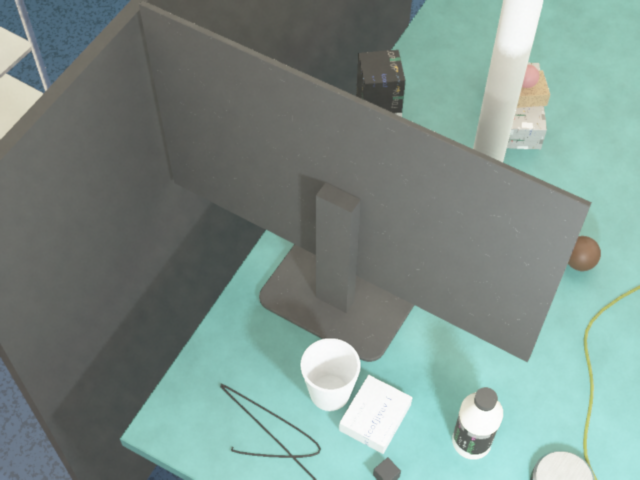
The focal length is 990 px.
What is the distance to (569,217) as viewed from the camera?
1114 millimetres

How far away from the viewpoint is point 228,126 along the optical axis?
1359mm

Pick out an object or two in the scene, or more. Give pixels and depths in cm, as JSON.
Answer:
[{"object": "block", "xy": [386, 470], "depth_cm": 136.9}, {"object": "ball", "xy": [585, 254], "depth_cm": 154.0}]

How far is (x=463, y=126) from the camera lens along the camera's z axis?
5.741 ft

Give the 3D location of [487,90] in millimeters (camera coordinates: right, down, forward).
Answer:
(214, -191, 1257)

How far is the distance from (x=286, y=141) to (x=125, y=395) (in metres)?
0.70

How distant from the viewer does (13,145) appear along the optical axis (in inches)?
45.65

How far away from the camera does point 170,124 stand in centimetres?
144.1

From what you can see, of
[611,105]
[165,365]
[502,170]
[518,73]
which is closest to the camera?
[502,170]

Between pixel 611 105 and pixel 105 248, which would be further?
pixel 611 105

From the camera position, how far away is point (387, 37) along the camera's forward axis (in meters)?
2.33

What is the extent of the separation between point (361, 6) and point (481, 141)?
0.83m

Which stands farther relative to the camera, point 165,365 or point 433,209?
point 165,365

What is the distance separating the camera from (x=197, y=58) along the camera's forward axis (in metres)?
1.28

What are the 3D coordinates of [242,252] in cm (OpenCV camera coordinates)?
(-16.0, 2.6, 203.5)

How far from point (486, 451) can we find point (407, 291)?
0.828 ft

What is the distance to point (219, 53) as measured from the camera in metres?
1.24

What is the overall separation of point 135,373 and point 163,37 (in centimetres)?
72.3
